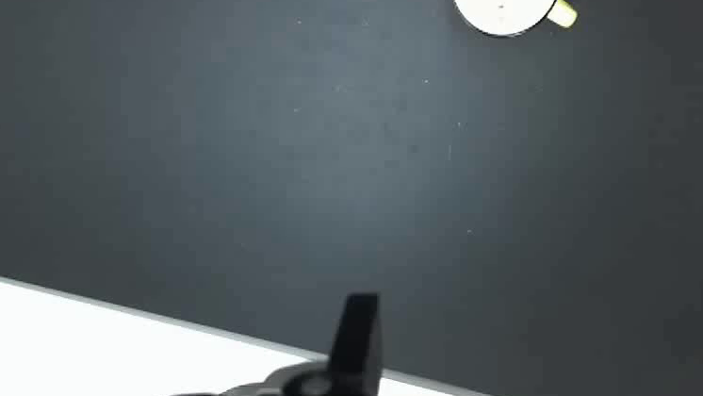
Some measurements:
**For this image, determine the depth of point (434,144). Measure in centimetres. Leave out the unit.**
74.3

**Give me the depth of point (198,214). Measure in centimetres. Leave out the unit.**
80.1

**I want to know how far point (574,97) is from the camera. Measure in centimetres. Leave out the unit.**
70.7

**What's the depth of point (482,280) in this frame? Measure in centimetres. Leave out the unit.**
81.2

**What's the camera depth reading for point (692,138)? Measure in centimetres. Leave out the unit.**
71.4

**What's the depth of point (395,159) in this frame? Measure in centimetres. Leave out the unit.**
75.4

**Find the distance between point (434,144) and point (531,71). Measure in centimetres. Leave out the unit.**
12.7

